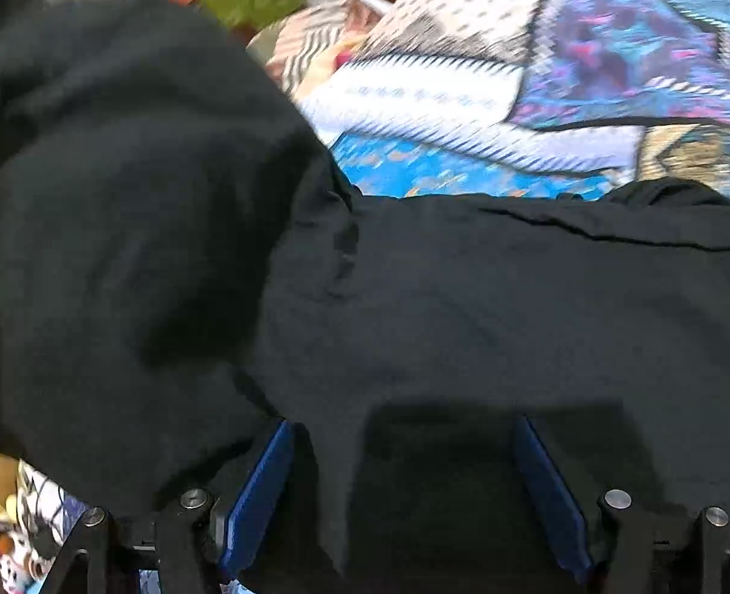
Tell me the distance from the viewpoint to point (518, 22). Give it in millimetres. -> about 260 mm
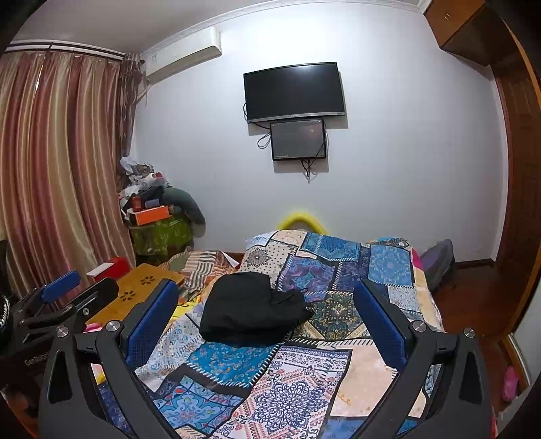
Tell me the distance from the viewpoint to point (402, 343). Give it in millimetres. -> about 61 mm
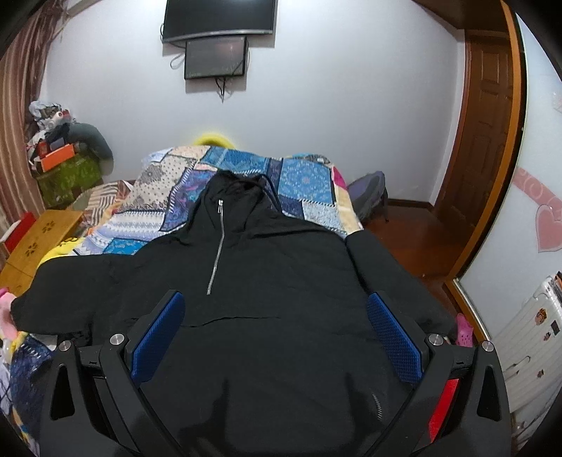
Tell me the distance from the viewpoint to point (291, 66). Give it in millimetres. -> about 1107 mm
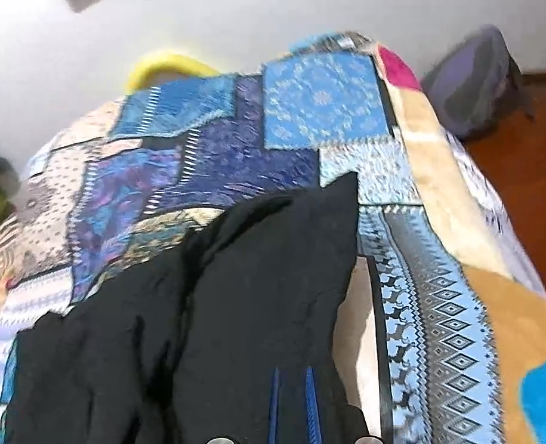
Tell me the distance from the viewpoint to point (132, 166). Give it in millimetres. -> about 578 mm
